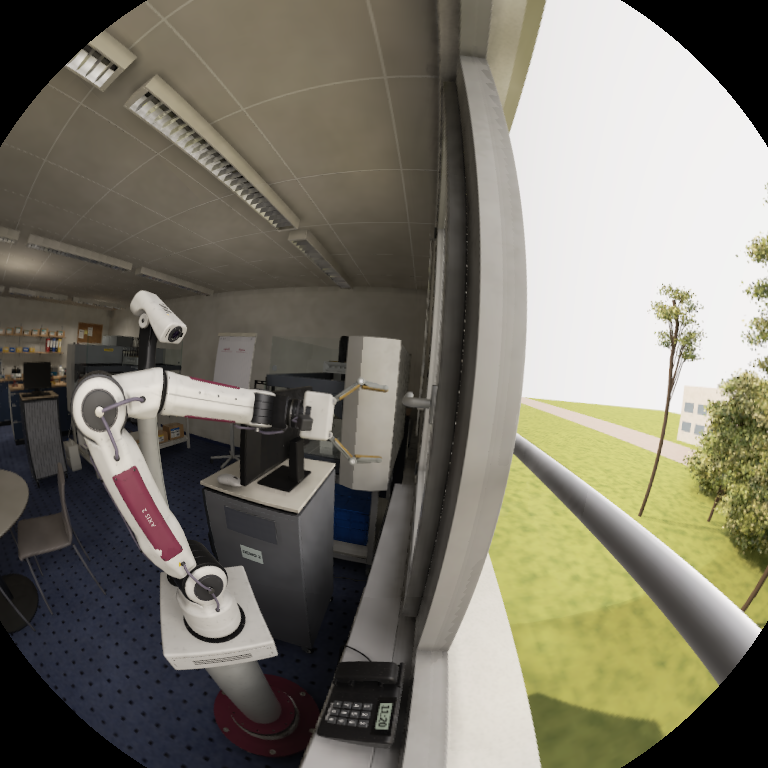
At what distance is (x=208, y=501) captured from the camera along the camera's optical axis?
0.852 meters

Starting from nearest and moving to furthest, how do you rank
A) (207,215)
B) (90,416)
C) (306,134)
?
1. (90,416)
2. (306,134)
3. (207,215)

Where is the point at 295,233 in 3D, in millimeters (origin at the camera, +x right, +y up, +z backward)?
(-701, 1191, -1849)

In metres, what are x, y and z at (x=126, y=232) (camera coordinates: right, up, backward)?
(-2.254, 1.326, -1.337)

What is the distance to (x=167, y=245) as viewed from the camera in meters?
1.802

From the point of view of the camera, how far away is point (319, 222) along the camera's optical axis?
1.737 meters

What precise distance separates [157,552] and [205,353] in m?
4.527

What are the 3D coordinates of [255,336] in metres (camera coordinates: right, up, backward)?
(-1.625, 0.601, -3.145)

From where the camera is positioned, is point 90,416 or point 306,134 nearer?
point 90,416

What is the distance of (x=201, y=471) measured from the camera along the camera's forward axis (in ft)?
9.379

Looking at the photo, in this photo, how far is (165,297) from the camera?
12.553 feet

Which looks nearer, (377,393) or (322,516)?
(322,516)

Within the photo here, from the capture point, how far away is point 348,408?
4.650 ft

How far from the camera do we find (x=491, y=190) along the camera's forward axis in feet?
1.044

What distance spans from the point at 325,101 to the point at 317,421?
119.1cm

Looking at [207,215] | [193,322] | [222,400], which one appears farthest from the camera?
[193,322]

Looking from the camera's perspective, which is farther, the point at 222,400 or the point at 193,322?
the point at 193,322

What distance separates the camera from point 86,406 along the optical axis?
0.677 feet

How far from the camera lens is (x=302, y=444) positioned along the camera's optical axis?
103.6 centimetres

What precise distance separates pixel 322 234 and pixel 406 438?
2.210m

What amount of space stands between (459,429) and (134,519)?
56.6cm

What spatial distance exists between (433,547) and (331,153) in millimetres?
1587

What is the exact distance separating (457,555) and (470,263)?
47.4 centimetres
